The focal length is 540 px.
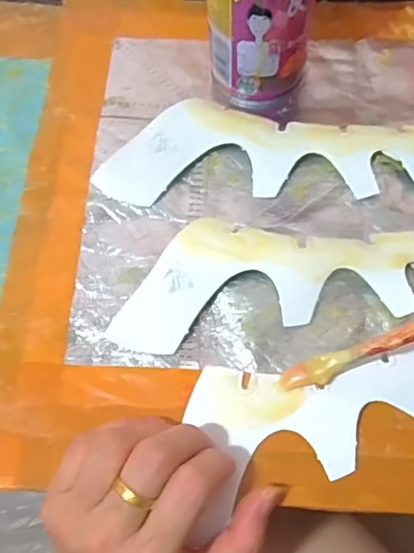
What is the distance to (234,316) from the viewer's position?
0.299 meters

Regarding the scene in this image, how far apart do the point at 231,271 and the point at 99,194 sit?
95 millimetres

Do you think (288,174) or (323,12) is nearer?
(288,174)

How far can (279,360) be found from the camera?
11.33 inches

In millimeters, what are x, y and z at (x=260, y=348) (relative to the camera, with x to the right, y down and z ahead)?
(30, 40, 290)

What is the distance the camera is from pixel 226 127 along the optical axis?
35.5cm

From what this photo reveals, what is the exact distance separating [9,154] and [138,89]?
0.310 feet

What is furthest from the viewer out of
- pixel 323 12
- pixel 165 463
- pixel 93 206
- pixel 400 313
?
pixel 323 12

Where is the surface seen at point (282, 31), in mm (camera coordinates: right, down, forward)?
(45, -139, 338)

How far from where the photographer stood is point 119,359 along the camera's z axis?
28.5cm

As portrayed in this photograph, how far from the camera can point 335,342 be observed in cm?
29.3

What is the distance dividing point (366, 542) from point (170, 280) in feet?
0.723

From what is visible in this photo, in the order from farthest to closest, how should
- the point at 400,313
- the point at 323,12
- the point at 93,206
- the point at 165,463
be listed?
the point at 323,12 → the point at 93,206 → the point at 400,313 → the point at 165,463

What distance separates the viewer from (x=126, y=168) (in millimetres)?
342

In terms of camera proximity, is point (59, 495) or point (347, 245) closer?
point (59, 495)

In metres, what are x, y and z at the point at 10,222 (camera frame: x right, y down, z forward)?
(-0.115, -0.029, 0.329)

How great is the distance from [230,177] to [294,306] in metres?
0.098

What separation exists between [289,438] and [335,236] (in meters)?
0.122

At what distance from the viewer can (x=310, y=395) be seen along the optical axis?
0.275m

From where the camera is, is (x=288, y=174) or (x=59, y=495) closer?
(x=59, y=495)

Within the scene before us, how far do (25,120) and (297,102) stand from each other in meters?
0.179

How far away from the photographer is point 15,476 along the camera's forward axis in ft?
0.840

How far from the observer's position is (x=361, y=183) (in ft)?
1.097
